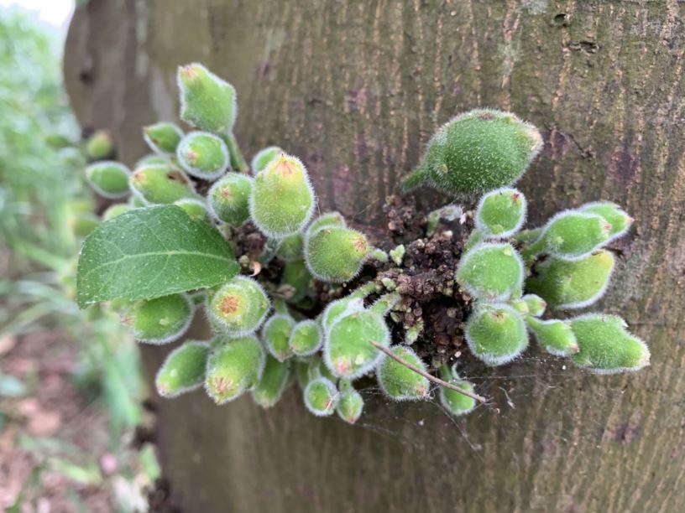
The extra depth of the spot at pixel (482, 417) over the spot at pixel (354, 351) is 0.040 metres.
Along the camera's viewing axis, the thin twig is 0.215 metres out.
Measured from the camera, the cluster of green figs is 0.226 metres away.
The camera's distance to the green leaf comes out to 0.229 metres.
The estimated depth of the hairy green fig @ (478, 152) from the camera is 0.225 metres.
